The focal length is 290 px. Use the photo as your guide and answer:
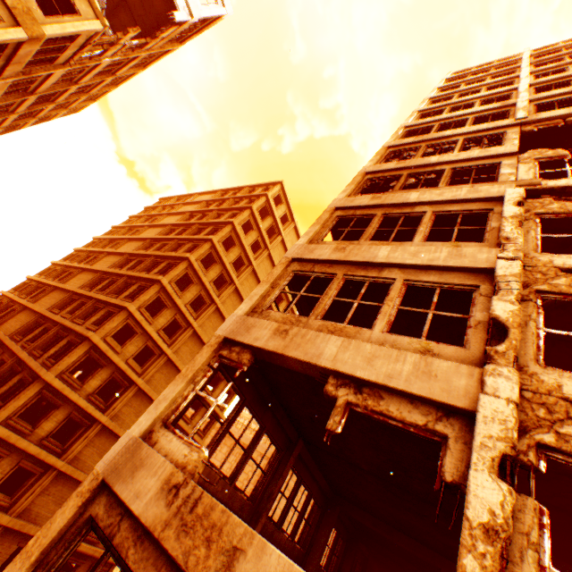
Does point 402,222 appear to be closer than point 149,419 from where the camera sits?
No

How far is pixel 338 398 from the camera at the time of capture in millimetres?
4434

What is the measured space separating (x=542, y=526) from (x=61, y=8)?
74.1ft

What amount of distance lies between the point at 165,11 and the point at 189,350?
77.0 ft

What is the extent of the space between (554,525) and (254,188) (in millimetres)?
35091

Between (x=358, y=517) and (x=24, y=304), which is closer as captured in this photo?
(x=358, y=517)

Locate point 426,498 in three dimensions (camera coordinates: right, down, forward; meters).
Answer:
(3.43, 5.18, 6.97)

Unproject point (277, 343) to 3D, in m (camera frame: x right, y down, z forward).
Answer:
(-0.17, 1.12, 5.56)

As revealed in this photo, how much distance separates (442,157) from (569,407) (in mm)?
9316

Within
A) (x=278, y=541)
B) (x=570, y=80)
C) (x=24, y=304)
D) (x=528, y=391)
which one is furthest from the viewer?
(x=24, y=304)

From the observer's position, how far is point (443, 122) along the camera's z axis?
13.8 m

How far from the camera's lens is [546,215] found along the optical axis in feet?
20.7

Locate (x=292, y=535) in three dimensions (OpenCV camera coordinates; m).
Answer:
(0.23, 8.57, 9.81)

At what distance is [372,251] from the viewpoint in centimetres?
699

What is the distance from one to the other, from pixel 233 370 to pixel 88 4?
16822mm

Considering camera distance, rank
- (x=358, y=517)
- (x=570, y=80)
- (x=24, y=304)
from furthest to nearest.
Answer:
(x=24, y=304), (x=570, y=80), (x=358, y=517)

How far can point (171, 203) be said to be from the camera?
136ft

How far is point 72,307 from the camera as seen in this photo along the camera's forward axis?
23.7 m

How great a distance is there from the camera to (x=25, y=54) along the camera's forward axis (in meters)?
12.1

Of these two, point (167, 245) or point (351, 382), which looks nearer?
point (351, 382)

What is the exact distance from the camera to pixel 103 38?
46.5ft

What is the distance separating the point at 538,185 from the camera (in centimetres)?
716

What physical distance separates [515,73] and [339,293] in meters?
19.9
